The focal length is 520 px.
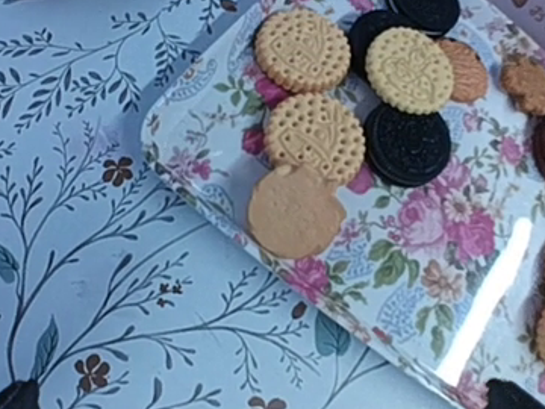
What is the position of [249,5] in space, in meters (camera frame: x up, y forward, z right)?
(0.107, 0.263, -0.012)

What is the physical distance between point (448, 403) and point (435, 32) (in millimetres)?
199

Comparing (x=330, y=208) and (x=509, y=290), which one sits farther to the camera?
(x=509, y=290)

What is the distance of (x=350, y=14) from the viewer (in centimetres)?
27.2

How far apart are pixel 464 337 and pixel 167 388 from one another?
14.4cm

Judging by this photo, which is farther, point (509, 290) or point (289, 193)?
point (509, 290)

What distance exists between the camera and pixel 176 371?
0.21 meters

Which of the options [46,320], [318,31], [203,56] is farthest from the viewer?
[318,31]

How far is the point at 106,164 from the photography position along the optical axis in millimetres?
226

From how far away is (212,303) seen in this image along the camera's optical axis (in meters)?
0.22

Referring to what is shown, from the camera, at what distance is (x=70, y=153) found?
0.22 m

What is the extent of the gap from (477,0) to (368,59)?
0.352ft

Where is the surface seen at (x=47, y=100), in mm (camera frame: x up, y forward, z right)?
(48, 226, -107)

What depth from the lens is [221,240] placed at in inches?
9.06

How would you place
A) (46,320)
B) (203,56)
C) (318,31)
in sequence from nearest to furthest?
1. (46,320)
2. (203,56)
3. (318,31)

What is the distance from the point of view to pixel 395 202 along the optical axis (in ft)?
0.82

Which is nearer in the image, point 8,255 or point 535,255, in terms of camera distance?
point 8,255

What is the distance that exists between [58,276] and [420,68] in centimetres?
19.8

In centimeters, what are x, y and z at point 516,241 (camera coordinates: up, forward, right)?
(-2.2, 26.1, 13.3)

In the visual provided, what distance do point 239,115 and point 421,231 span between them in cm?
10.5

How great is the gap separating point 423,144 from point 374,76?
41 mm

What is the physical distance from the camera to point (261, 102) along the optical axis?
0.807ft

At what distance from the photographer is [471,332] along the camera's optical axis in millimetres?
243
